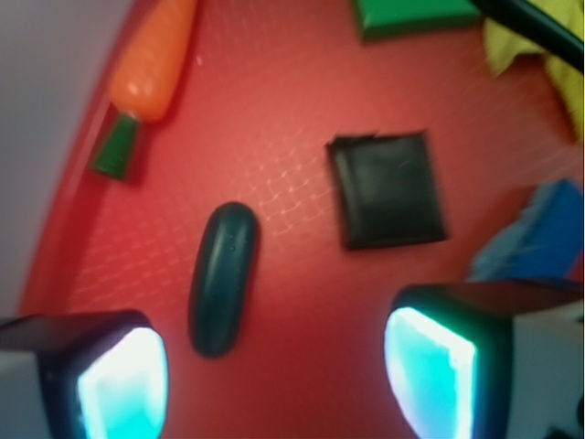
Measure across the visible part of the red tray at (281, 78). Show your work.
True size ~ 20.6 cm
Opposite edges: (170, 382), (404, 37)
Size in pixels = sqrt((404 - 170)**2 + (382 - 37)**2) = 417 px
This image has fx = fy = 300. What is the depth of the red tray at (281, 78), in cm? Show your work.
Distance from the camera = focal length * true size / size in pixels = 300 * 20.6 / 417 = 14.8 cm
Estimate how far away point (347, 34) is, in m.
0.145
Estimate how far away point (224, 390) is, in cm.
14.1
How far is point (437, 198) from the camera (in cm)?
11.7
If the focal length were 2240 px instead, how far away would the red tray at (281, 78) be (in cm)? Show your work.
Distance from the camera = focal length * true size / size in pixels = 2240 * 20.6 / 417 = 110.7 cm
